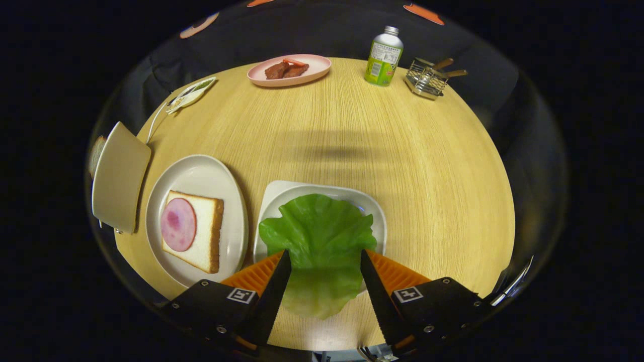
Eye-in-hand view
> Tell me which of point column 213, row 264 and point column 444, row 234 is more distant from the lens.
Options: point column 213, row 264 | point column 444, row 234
point column 444, row 234
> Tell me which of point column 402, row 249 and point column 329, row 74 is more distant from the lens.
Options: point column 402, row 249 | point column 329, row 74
point column 329, row 74
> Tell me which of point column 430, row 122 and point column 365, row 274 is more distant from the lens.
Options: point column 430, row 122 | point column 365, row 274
point column 430, row 122
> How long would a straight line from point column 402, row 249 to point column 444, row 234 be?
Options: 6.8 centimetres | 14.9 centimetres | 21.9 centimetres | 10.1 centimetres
6.8 centimetres
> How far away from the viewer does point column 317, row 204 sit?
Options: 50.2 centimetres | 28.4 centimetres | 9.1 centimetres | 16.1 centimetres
16.1 centimetres
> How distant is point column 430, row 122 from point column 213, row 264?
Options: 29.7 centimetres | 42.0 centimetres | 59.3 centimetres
42.0 centimetres
